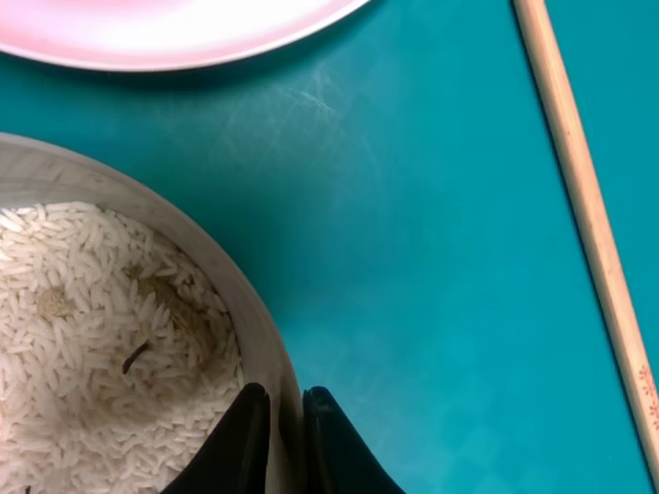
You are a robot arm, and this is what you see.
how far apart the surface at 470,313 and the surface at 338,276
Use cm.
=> Looks like 4.3 cm.
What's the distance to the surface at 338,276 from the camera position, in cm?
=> Depth: 13.1 cm.
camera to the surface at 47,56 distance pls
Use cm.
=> Approximately 9.0 cm.
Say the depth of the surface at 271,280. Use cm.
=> The camera is 12.7 cm from the surface at 271,280.
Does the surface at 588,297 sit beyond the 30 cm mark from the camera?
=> No
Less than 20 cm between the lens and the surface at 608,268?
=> Yes
